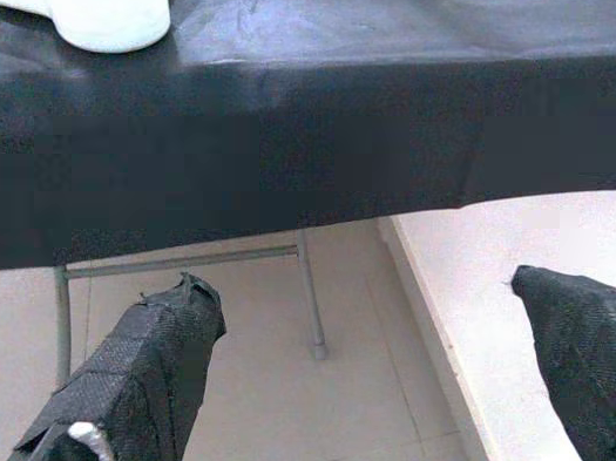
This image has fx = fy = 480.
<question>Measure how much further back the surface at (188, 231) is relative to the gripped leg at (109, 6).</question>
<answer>The surface at (188, 231) is farther by 8.5 cm.</answer>
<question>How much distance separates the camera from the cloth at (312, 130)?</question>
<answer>31.4 cm.</answer>
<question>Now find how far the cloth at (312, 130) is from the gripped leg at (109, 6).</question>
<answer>They're about 13.2 cm apart.</answer>
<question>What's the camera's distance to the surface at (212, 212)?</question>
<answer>It's about 34.7 cm away.</answer>
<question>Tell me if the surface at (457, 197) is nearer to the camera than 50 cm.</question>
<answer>Yep</answer>
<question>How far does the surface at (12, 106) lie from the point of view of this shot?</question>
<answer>Estimated at 28.2 cm.</answer>
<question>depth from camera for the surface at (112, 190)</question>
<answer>Approximately 32.2 cm.</answer>
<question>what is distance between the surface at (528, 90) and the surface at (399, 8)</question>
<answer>It comes to 10.7 cm.</answer>
